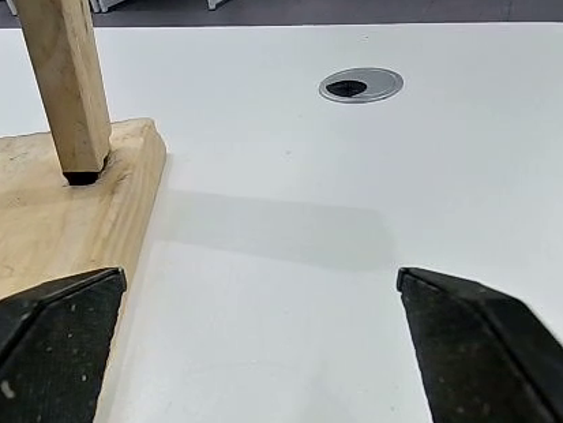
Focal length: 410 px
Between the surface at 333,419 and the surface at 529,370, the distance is 10.4cm.
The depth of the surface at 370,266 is 20.6cm.
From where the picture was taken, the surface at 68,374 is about 7.0cm away.
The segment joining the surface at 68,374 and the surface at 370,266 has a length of 15.9cm.
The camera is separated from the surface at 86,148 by 22.6cm.
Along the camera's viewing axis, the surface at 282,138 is 30.8cm out.
